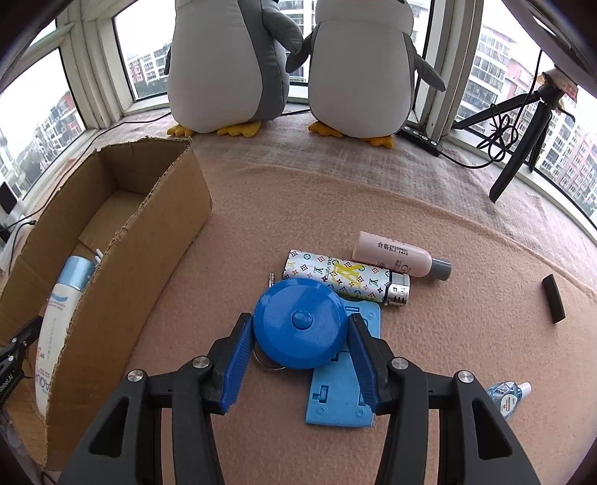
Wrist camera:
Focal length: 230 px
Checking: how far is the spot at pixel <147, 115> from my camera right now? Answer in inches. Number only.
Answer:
14
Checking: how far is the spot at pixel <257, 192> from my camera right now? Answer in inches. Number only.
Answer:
8
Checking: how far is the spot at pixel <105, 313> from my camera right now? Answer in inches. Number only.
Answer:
3
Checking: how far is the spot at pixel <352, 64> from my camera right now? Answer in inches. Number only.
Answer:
6
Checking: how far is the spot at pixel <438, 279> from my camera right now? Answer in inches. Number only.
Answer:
6
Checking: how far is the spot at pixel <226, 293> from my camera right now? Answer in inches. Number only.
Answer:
6
